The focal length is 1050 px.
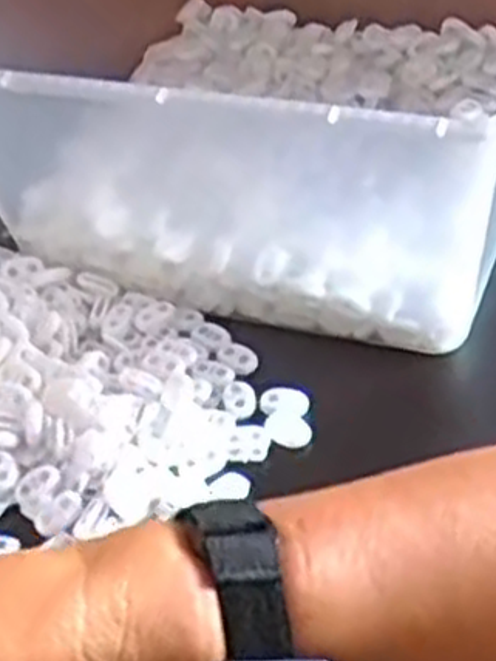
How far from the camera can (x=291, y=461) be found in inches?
18.91

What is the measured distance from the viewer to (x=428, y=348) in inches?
20.15

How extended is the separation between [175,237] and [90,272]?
0.052 meters

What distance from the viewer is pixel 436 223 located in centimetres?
54.4

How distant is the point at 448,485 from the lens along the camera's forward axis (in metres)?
0.330

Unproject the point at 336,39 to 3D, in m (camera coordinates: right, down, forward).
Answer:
(0.057, -0.185, 0.680)

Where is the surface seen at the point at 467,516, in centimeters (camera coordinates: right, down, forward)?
(6.8, 5.8, 32.1)

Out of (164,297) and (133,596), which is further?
(164,297)

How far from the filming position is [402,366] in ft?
1.723

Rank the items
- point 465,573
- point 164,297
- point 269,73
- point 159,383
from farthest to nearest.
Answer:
point 269,73 → point 164,297 → point 159,383 → point 465,573

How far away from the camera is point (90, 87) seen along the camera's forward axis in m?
0.459

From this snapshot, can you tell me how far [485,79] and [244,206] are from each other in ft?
0.570

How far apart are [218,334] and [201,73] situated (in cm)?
20.3

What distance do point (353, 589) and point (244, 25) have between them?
0.473m

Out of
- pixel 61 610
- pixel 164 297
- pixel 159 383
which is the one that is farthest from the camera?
pixel 164 297

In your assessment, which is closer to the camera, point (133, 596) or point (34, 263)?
point (133, 596)

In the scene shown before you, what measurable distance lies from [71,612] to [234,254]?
26.8 cm

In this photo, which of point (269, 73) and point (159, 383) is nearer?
point (159, 383)

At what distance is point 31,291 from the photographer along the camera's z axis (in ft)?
1.818

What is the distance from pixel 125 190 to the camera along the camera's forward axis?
22.75 inches

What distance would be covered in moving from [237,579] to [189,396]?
0.206 m

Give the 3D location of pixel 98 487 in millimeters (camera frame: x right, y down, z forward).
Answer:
(-66, 69, 463)

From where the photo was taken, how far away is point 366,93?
637 millimetres
